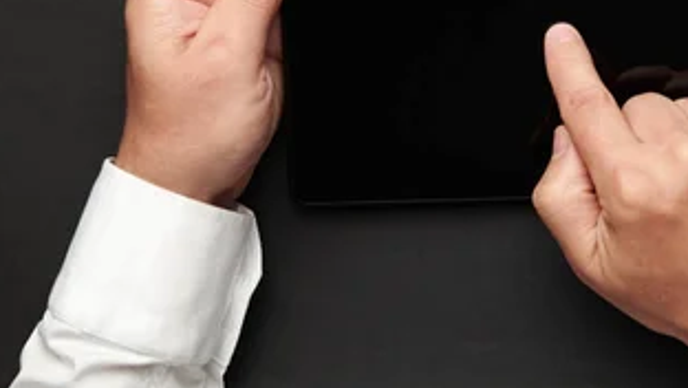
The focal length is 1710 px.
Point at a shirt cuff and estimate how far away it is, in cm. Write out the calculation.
Pixel: (159, 272)
Endpoints: (71, 243), (248, 303)
Apparent span = √((248 - 71)² + (303 - 243)²) = 187 px
Physical span ≈ 7.9 cm
Depth = focal length · physical span / apparent span = 1710 · 7.9 / 187 = 72.2 cm
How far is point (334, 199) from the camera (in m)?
0.761
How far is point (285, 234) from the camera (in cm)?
77.2
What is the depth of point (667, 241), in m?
0.692
